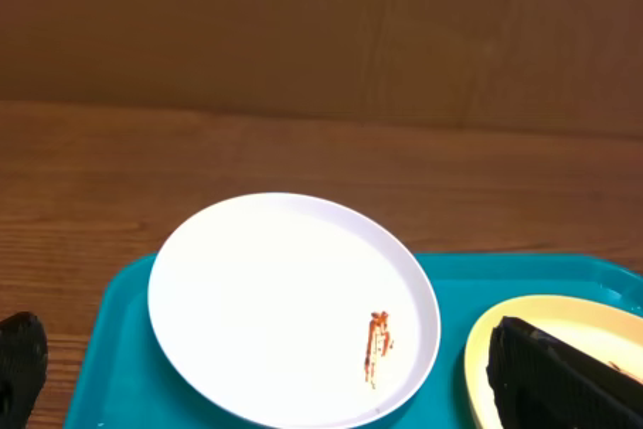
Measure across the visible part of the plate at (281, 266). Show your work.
True span ≈ 18.3 cm
Edge pixels: (149, 310), (438, 310)
Apparent span = 438 − 149 = 289 px
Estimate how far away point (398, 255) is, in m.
0.33
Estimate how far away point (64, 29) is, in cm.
56.3
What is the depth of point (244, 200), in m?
0.36
